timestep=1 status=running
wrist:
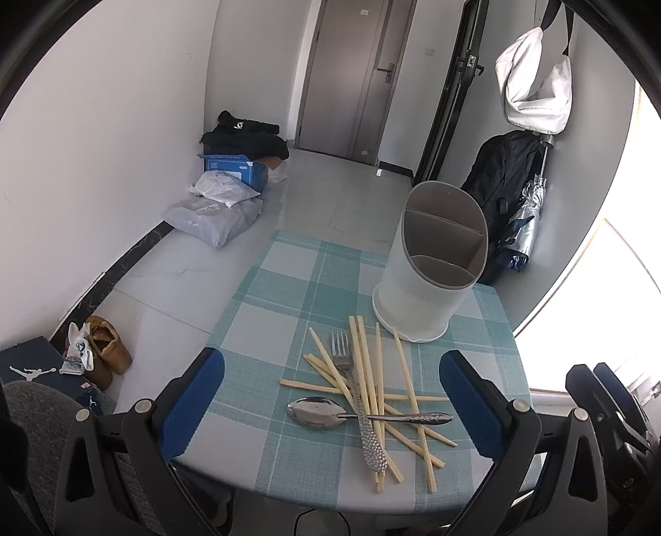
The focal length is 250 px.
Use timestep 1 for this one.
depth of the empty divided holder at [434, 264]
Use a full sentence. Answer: Along the camera's viewing axis, the empty divided holder at [434, 264] is 10.1in out.
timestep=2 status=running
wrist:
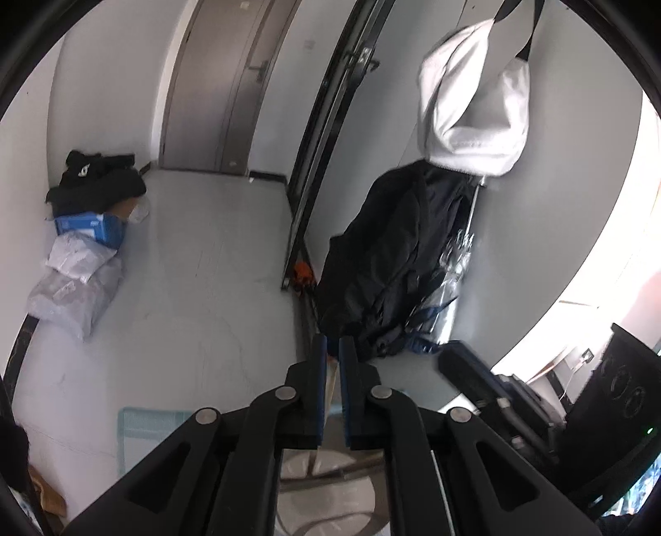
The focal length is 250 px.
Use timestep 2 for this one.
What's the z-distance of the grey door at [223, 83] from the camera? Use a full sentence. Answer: The camera is separated from the grey door at [223, 83] by 56.4in.
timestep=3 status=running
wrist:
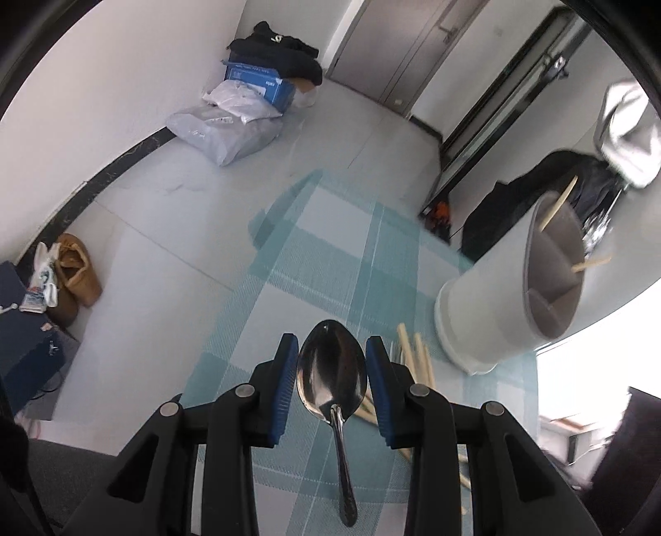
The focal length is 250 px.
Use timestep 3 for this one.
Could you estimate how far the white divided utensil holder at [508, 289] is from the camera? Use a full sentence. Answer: The estimated depth of the white divided utensil holder at [508, 289] from the camera is 6.5in.
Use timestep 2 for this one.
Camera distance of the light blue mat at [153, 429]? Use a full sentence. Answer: The camera's distance to the light blue mat at [153, 429] comes out to 8.6in.
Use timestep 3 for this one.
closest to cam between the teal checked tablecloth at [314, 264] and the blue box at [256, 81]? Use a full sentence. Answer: Between the teal checked tablecloth at [314, 264] and the blue box at [256, 81], the one more in the foreground is the teal checked tablecloth.
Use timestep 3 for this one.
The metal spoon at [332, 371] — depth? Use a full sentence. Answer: The distance between the lens and the metal spoon at [332, 371] is 4.5in.
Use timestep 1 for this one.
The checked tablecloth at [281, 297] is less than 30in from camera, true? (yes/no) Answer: Yes.
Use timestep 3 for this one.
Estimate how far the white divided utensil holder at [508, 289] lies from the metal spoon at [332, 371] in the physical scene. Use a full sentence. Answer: Measured point to point, the metal spoon at [332, 371] and the white divided utensil holder at [508, 289] are 6.0in apart.
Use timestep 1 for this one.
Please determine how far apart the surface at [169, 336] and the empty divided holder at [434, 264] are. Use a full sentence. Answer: The direct distance between the surface at [169, 336] and the empty divided holder at [434, 264] works out to 29.7in.
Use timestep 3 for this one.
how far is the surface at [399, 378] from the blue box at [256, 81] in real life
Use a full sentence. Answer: The Euclidean distance from the blue box at [256, 81] to the surface at [399, 378] measures 47.5in.
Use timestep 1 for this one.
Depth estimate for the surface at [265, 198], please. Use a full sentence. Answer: The picture puts the surface at [265, 198] at a depth of 55.1in.
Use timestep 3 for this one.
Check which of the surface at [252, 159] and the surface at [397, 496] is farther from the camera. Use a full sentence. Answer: Of the surface at [252, 159] and the surface at [397, 496], the more remote from the camera is the surface at [252, 159].
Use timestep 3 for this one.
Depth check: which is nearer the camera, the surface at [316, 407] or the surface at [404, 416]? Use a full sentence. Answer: Weighing the surface at [316, 407] against the surface at [404, 416] for camera distance, the nearer is the surface at [404, 416].
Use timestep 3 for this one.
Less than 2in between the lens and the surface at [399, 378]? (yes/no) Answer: No.
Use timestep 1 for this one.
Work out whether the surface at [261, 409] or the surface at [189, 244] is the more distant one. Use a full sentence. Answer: From the camera's viewpoint, the farther of the surface at [261, 409] and the surface at [189, 244] is the surface at [189, 244].
